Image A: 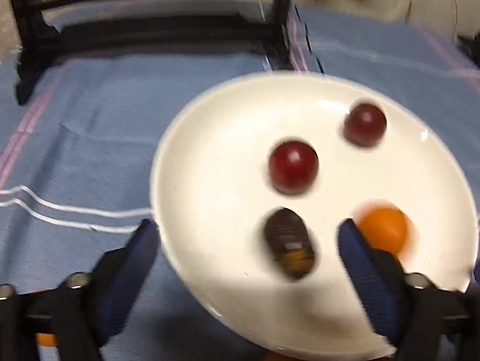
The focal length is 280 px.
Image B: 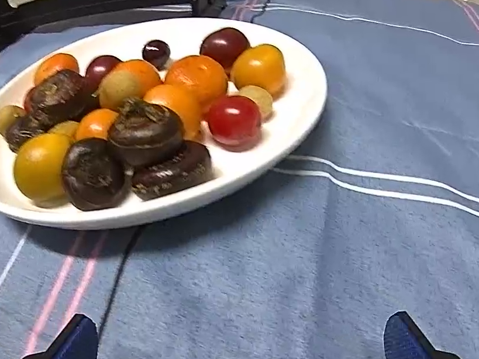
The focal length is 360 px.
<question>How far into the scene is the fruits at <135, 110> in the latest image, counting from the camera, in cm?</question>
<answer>It's about 16.2 cm away.</answer>
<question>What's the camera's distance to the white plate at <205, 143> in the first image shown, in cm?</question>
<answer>It's roughly 22.7 cm from the lens.</answer>
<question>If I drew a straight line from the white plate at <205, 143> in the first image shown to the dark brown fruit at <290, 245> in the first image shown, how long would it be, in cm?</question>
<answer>roughly 11.0 cm</answer>
